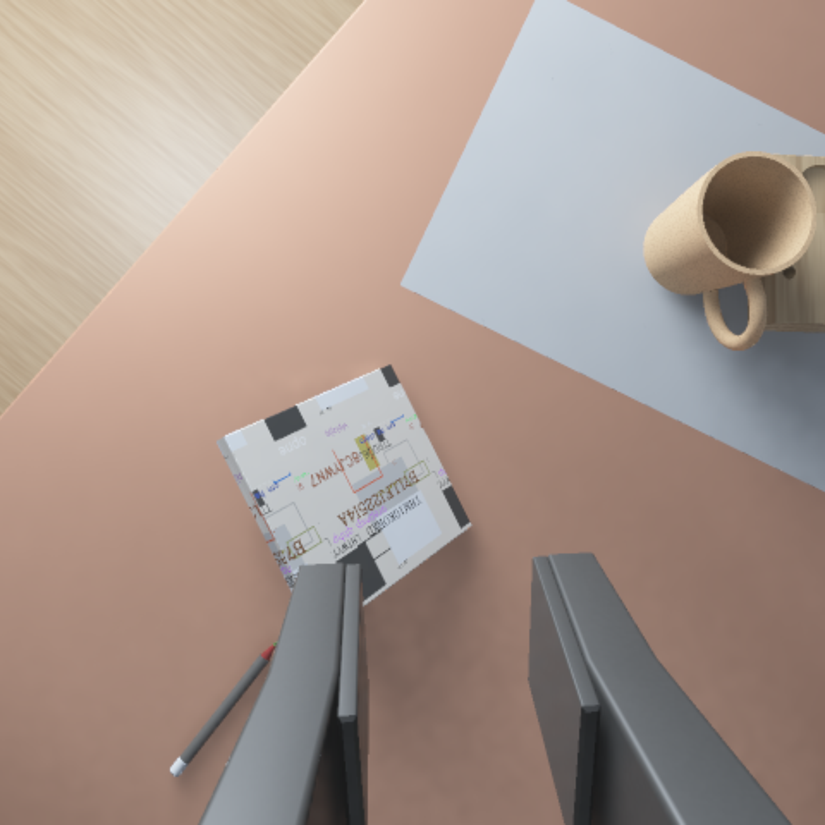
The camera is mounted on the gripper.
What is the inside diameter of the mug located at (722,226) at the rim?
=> Roughly 7 cm
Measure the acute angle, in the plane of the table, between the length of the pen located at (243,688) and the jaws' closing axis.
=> Roughly 49°
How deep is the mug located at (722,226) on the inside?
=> Roughly 9 cm
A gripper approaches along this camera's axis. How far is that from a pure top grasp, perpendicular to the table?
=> Roughly 8°
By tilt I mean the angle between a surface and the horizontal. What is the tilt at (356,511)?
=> Roughly 39°
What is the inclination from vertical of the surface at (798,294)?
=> Roughly 90°
